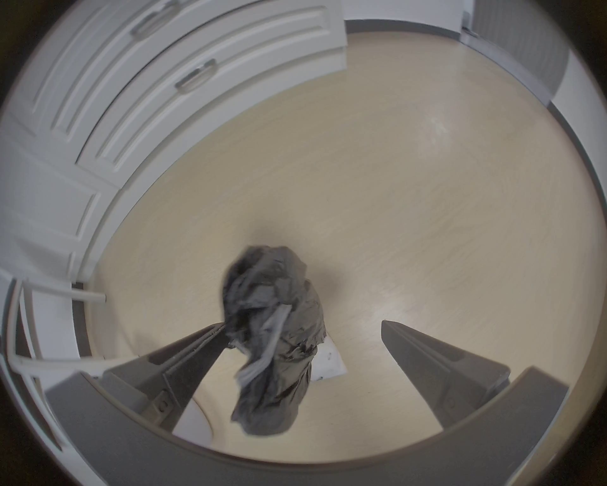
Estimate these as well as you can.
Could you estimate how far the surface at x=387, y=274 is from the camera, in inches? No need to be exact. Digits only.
8
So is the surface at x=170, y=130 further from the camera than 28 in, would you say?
no
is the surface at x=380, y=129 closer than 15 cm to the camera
no
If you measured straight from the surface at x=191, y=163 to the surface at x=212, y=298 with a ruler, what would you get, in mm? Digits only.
363
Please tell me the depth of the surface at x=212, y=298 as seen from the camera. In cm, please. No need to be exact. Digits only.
25
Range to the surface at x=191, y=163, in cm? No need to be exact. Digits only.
36
